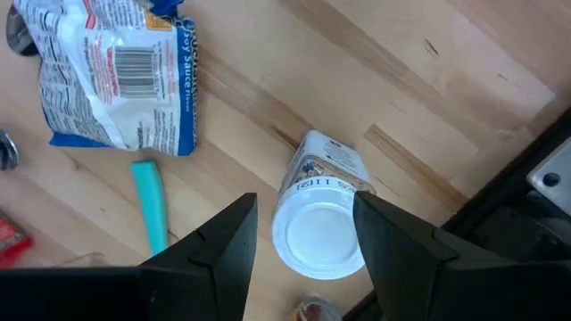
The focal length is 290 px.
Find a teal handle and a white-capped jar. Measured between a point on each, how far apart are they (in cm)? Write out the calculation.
Teal handle: at (144, 168), depth: about 23.0 cm
White-capped jar: at (314, 234), depth: about 12.3 cm
Difference in the image plane: about 12.7 cm
Depth difference = 23.0 - 12.3 = 10.7 cm
Total distance = sqrt(difference in the image plane^2 + depth difference^2) = sqrt(12.7^2 + 10.7^2) = 16.6 cm
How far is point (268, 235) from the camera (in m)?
0.250
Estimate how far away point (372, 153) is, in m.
0.218
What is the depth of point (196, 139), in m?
0.232
